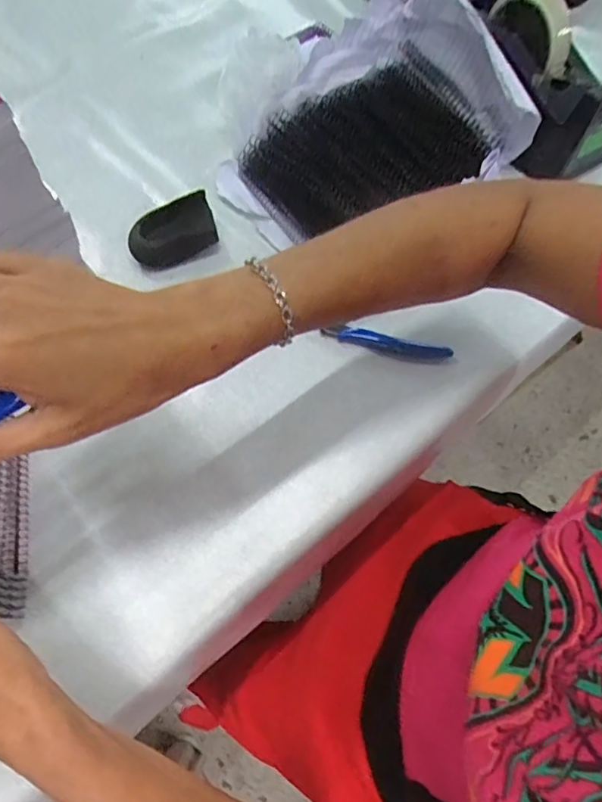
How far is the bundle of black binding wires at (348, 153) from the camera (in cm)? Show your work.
Opposite edges: (255, 197), (460, 94)
Physical span ~ 23.7 cm
Span in pixels = sqrt((460 - 255)**2 + (197 - 94)**2) = 229 px
Focal length ~ 520 px
Distance from the camera = focal length * physical span / span in pixels = 520 * 23.7 / 229 = 53.8 cm
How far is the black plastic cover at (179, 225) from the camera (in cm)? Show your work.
Opposite edges: (131, 254), (213, 215)
Physical span ~ 9.1 cm
Span in pixels = sqrt((213 - 131)**2 + (254 - 215)**2) = 91 px
Distance from the camera = focal length * physical span / span in pixels = 520 * 9.1 / 91 = 52.0 cm
